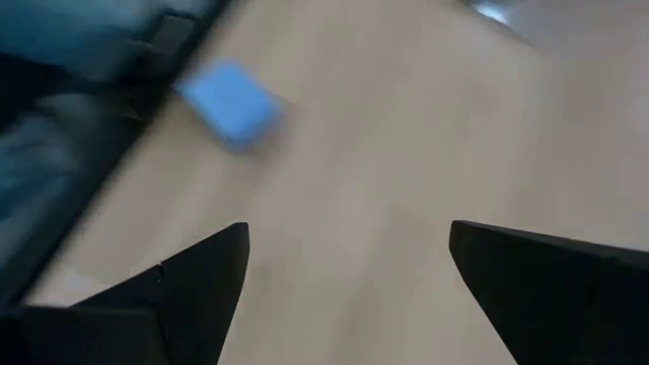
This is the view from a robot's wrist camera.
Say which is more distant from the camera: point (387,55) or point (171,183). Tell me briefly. That's point (387,55).
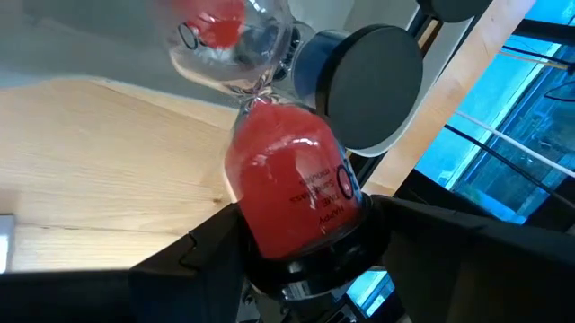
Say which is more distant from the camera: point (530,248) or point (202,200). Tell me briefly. That's point (202,200).
